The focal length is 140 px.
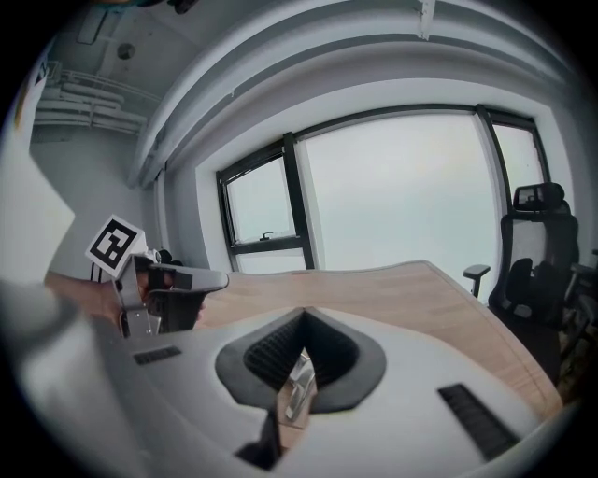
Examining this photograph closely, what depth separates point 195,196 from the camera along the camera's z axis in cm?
116.3

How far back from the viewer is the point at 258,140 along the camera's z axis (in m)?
1.02

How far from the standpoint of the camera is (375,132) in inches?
33.21

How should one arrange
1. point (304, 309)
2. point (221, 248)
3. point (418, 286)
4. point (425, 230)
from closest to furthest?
1. point (304, 309)
2. point (418, 286)
3. point (425, 230)
4. point (221, 248)

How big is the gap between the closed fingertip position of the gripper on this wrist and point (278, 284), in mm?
637

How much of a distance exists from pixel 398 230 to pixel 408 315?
0.78 metres

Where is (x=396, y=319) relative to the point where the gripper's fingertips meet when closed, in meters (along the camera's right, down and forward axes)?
(0.251, 0.160, 0.185)

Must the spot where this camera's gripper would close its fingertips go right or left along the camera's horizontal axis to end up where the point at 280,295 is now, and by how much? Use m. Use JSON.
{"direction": "left", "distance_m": 0.082}

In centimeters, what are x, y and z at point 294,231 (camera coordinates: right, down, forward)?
(-5.8, -4.3, 117.2)

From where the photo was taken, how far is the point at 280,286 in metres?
0.68

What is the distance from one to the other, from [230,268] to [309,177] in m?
1.21

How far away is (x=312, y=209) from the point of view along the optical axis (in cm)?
111.2

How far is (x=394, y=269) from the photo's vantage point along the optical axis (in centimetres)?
58.9

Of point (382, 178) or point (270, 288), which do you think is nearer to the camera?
point (270, 288)

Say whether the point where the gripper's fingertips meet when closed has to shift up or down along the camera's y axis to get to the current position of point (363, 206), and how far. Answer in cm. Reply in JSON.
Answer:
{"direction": "up", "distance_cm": 27.7}

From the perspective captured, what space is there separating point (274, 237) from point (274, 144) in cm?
83.9

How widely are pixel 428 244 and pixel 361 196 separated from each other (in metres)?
0.62

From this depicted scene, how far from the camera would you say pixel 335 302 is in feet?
1.46

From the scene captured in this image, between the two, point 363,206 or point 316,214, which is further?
point 316,214

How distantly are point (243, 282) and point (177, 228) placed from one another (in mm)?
1364

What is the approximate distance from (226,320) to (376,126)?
1463 mm

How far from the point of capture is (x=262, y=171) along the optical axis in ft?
4.01

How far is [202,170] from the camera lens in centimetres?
120.4

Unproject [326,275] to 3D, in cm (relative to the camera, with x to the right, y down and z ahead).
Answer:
(12.7, 19.8, 70.1)

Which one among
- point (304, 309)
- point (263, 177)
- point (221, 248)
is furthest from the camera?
point (221, 248)

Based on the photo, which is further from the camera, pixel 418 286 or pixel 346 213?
pixel 346 213

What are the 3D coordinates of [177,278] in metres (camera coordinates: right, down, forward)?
(-0.145, 0.048, 0.129)
